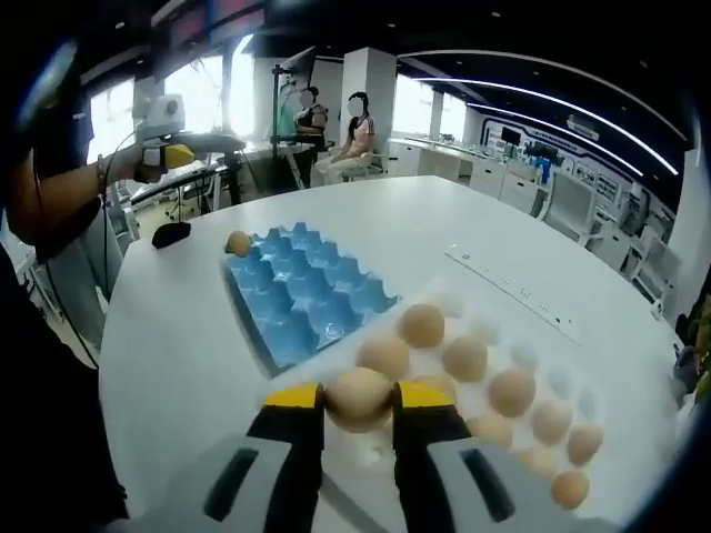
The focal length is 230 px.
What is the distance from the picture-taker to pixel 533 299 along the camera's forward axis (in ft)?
0.98

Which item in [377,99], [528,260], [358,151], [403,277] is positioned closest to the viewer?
[403,277]

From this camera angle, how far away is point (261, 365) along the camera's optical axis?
7.74 inches

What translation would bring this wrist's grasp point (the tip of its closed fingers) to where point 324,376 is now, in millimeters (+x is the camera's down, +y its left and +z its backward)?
(24, 37, -36)

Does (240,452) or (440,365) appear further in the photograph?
(440,365)

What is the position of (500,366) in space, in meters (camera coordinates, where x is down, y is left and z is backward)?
(0.083, -0.125, -0.165)

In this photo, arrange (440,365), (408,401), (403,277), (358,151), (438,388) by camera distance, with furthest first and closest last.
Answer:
(358,151)
(403,277)
(440,365)
(438,388)
(408,401)

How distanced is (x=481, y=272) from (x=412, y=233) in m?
0.15

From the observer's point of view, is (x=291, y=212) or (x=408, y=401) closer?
(x=408, y=401)

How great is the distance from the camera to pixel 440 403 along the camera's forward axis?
3.15 inches

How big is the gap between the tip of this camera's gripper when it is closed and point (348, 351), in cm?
6.0

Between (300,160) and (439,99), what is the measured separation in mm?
5524

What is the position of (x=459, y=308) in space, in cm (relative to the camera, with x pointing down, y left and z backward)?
(3.8, -10.9, -23.5)

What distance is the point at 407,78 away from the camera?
411.4cm

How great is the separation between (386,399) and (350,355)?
83 mm

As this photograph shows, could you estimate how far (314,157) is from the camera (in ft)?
6.96

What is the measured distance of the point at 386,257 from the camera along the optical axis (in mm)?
364

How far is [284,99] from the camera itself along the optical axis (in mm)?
1324

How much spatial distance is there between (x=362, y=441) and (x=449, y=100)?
7.49 meters

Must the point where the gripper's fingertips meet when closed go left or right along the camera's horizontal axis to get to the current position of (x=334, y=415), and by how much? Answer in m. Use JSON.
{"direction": "left", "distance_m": 0.023}

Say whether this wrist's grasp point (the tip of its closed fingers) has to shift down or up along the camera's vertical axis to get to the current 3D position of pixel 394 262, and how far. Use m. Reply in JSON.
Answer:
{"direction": "up", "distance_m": 0.071}

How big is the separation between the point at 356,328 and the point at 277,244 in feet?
0.61

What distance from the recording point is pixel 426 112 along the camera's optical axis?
4962mm

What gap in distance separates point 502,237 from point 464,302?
13.74 inches

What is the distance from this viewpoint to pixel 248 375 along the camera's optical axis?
186 millimetres

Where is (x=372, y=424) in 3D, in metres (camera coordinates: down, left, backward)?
(0.072, -0.007, -0.093)

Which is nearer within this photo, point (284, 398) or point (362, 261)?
point (284, 398)
